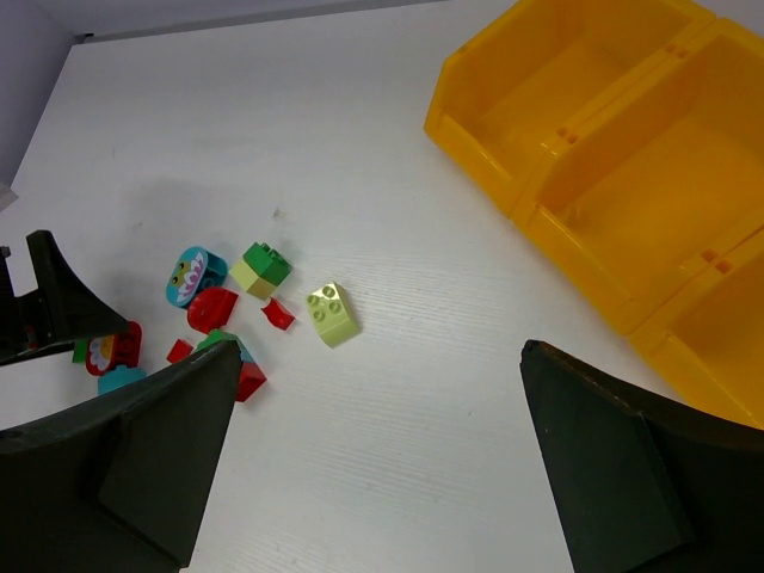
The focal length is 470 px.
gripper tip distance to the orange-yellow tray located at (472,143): 0.27 metres.
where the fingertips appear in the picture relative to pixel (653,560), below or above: Above.
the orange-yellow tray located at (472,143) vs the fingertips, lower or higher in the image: Higher.
